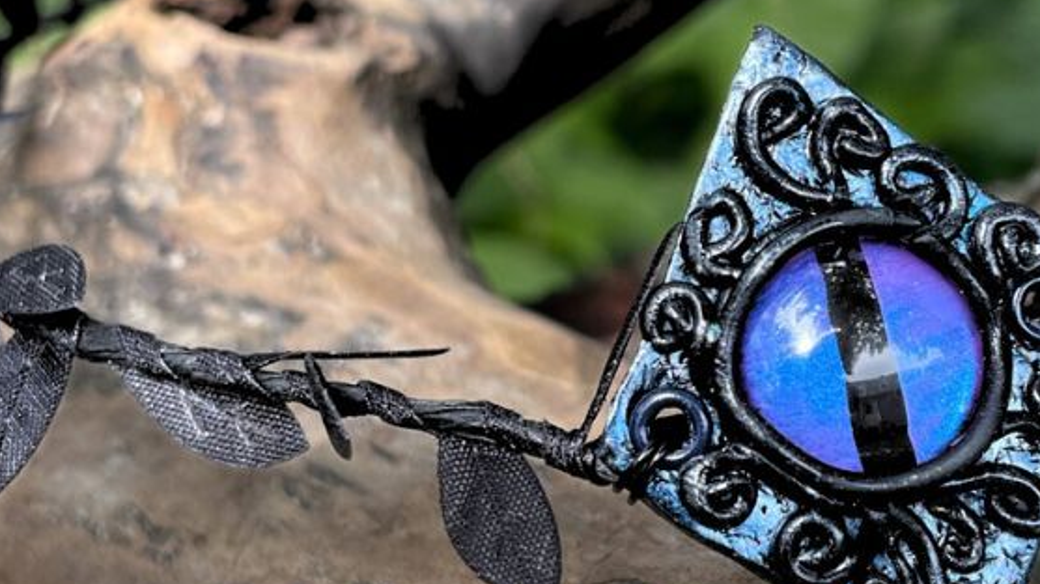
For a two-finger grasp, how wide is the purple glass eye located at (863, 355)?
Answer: Around 2.4 cm.
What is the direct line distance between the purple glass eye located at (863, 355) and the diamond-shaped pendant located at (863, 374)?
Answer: Around 0.2 cm.
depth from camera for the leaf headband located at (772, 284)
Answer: Around 29.4 cm.
